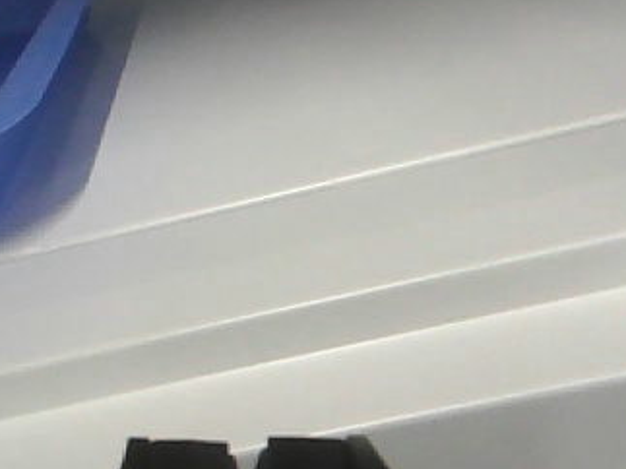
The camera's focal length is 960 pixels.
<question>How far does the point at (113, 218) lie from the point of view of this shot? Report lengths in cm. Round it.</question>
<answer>Looks like 22 cm.</answer>
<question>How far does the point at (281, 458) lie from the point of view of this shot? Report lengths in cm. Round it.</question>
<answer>Looks like 10 cm.</answer>
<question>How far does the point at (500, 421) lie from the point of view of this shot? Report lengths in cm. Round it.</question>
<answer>Looks like 18 cm.</answer>
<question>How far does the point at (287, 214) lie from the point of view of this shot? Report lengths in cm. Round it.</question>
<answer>Looks like 22 cm.</answer>
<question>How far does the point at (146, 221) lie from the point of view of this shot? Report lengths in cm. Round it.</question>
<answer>Looks like 22 cm.</answer>
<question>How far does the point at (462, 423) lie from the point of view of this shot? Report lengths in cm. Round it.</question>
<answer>Looks like 17 cm.</answer>
